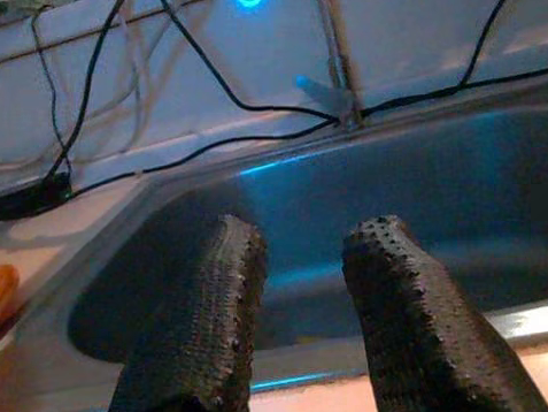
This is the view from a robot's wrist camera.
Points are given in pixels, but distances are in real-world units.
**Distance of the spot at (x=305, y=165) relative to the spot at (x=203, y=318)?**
My estimate is 46.3 centimeters.

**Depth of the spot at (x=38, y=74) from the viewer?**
Maybe 58.6 centimeters.

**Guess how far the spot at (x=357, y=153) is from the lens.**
About 51.6 centimeters.

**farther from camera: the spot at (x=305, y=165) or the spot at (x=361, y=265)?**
The spot at (x=305, y=165) is the more distant one.

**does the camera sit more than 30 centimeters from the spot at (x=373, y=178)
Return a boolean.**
true

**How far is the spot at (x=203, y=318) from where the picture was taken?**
Its depth is about 6.8 centimeters.

